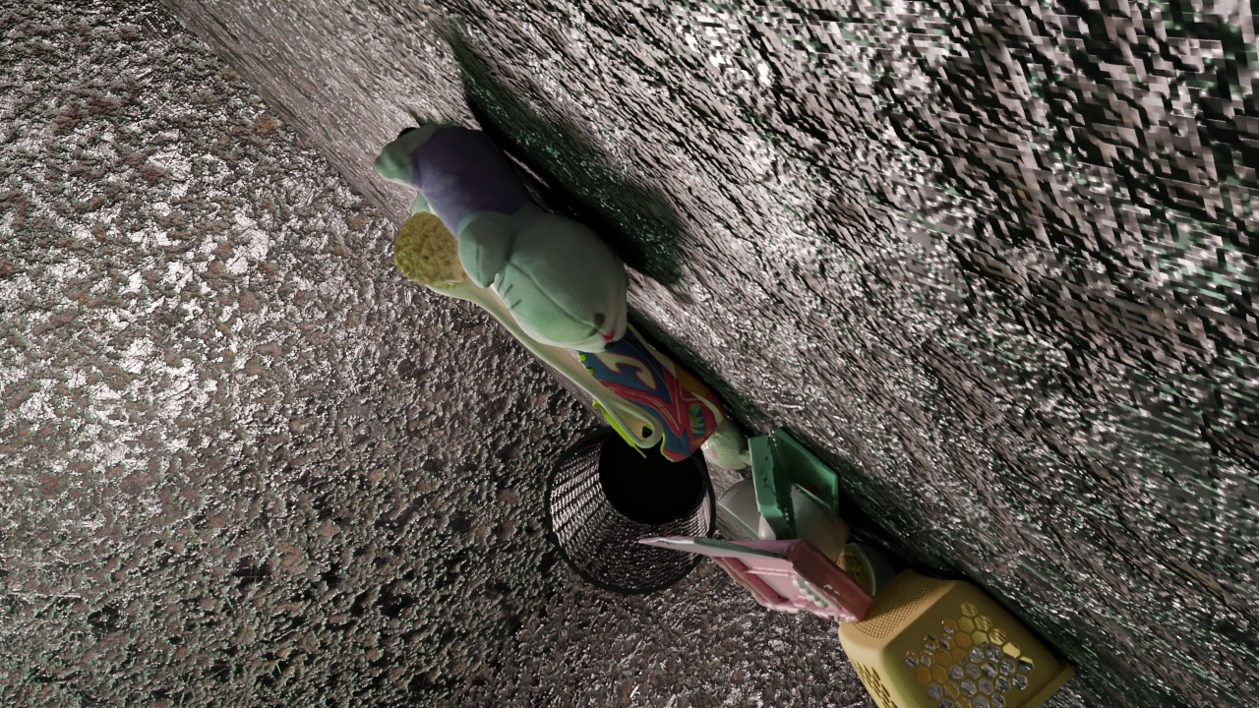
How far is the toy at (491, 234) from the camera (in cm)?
66.9
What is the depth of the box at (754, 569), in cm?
88.9
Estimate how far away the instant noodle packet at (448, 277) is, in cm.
112.0
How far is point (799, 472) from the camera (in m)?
0.799
